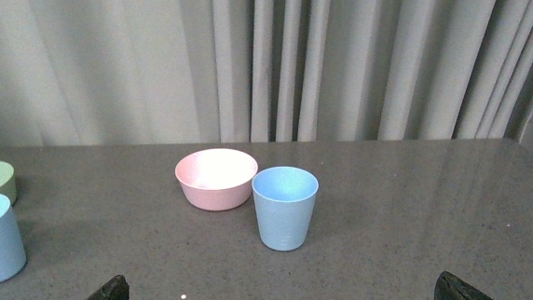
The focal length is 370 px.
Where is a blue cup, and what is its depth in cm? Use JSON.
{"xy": [285, 191], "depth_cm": 47.2}
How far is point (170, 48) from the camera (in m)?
0.62
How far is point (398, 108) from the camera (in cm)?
68.5
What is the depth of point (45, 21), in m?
0.60
